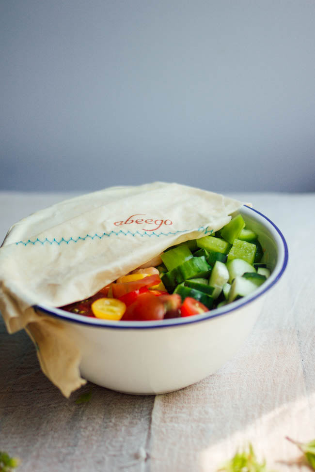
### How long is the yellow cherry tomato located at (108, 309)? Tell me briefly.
It's 2.6 cm long.

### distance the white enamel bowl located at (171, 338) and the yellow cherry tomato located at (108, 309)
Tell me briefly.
Just about 6.4 cm.

